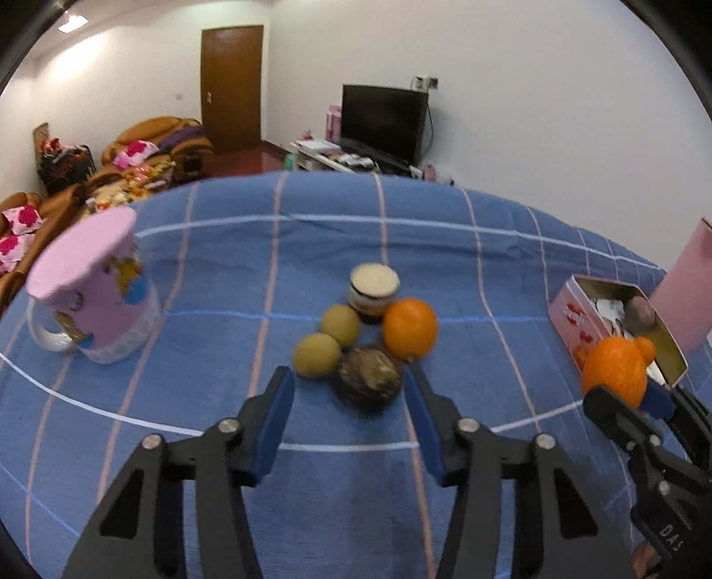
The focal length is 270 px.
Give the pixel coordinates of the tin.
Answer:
(565, 312)

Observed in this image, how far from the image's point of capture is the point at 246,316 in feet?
0.61

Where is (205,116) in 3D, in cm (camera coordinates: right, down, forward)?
(-198.8, -262.8, 274.0)

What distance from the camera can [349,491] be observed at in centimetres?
11.1

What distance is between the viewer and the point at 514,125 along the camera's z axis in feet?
2.85

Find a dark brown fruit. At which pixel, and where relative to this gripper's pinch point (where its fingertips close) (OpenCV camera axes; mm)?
(367, 379), offset (11, 4, 9)

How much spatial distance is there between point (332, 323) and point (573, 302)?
21.4 cm

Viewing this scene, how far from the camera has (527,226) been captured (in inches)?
9.30

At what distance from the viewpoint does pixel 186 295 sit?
196 millimetres

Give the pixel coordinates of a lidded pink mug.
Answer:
(96, 294)

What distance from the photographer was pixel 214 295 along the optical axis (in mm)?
197

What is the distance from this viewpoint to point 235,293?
198 millimetres

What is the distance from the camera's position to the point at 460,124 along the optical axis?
110.6 centimetres

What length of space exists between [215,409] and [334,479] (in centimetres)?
7.5

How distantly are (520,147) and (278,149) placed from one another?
3.25 meters

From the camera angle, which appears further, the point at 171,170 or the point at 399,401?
the point at 171,170

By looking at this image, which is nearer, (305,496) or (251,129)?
(305,496)

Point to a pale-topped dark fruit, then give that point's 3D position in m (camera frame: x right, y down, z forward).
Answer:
(374, 290), at (0.017, -0.009, 0.178)

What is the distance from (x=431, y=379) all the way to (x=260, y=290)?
0.14 meters

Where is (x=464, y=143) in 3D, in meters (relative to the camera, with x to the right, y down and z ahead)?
(0.602, -0.834, 1.138)

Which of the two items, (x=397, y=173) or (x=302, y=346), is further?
(x=397, y=173)
